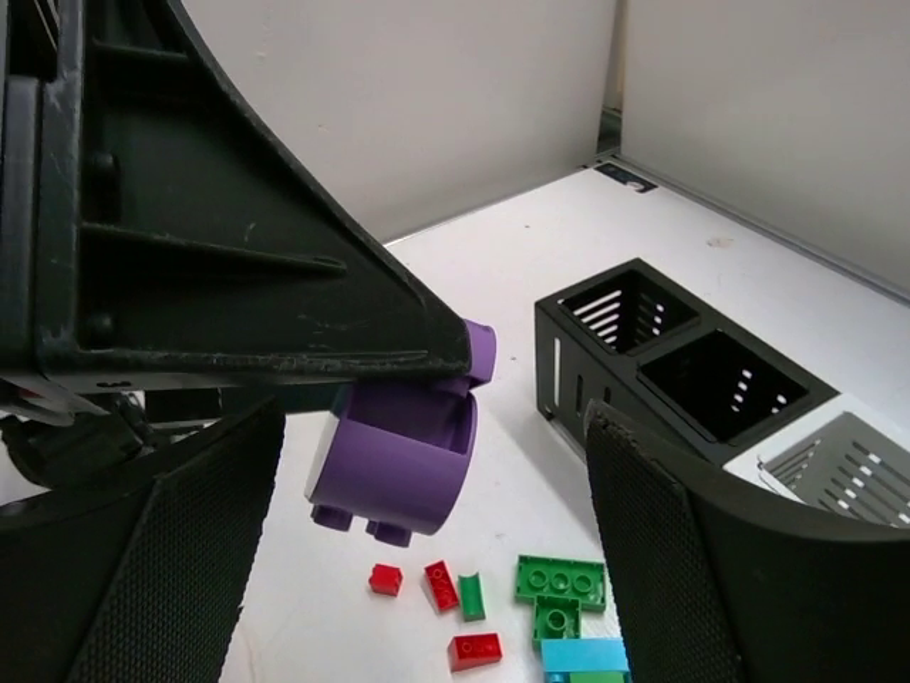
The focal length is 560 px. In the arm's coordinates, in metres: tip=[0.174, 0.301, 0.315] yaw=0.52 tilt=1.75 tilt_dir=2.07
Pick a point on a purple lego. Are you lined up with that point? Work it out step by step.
Purple lego: at (390, 468)
Going straight down, the gripper lands at: (432, 411)
Offset right in the image ≈ -0.007 m
Offset up in the image ≈ -0.025 m
Image right, in the arm's axes = (cos(yaw), sin(yaw)) = (cos(0.52), sin(0.52)) = (0.868, 0.497)
Image up, in the arm's axes = (-sin(yaw), cos(yaw)) = (-0.497, 0.868)
Move = offset right · image right + offset up · image up = -0.007 · (0.868, 0.497) + (-0.025) · (-0.497, 0.868) = (0.006, -0.025) m
Goal = tip + move = (0.174, 0.301) + (0.006, -0.025) = (0.180, 0.276) m
Length of the move = √(0.006² + (-0.025)²) = 0.026 m
Lined up (within 0.02 m)? 0.026 ≥ 0.02, so no
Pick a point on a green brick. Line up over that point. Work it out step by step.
Green brick: at (469, 584)
Going straight down, the gripper lands at: (432, 411)
Offset right in the image ≈ -0.017 m, ignoring height (the point only appears right of the landing spot because of the viewpoint)
Offset up in the image ≈ 0.096 m, ignoring height (the point only appears below the landing spot because of the viewpoint)
Image right, in the arm's axes = (cos(yaw), sin(yaw)) = (cos(0.52), sin(0.52)) = (0.868, 0.497)
Image up, in the arm's axes = (-sin(yaw), cos(yaw)) = (-0.497, 0.868)
Move = offset right · image right + offset up · image up = -0.017 · (0.868, 0.497) + 0.096 · (-0.497, 0.868) = (-0.062, 0.075) m
Goal = tip + move = (0.174, 0.301) + (-0.062, 0.075) = (0.112, 0.376) m
Length of the move = √((-0.062)² + 0.075²) = 0.097 m
Lined up to begin with (within 0.02 m)? 0.097 ≥ 0.02, so no
